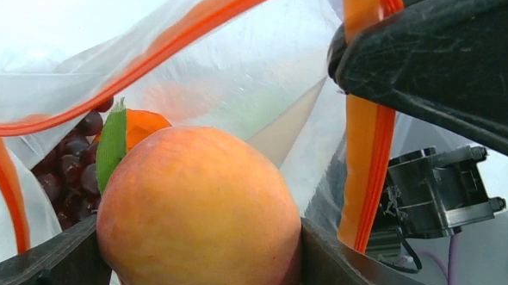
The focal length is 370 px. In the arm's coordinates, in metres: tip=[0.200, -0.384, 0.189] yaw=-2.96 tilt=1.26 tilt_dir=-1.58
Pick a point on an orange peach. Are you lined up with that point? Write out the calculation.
Orange peach: pixel (199, 225)
Spot straight below the gripper: (203, 223)
Error right in the image ≈ -0.020 m
Error up in the image ≈ -0.009 m
Image right, in the arm's axes = (cos(yaw), sin(yaw)) = (cos(-2.96), sin(-2.96)) = (-0.984, -0.181)
Image up, in the arm's axes = (-sin(yaw), cos(yaw)) = (0.181, -0.984)
Move = error right * image right + error up * image up = -0.020 * (-0.984, -0.181) + (-0.009) * (0.181, -0.984) = (0.018, 0.012) m
Goal = tip + move = (0.200, -0.384) + (0.018, 0.012) = (0.218, -0.372) m
Distance to move = sqrt(0.018^2 + 0.012^2) = 0.022 m
Lined up (within 0.02 m)? 0.022 >= 0.02, so no
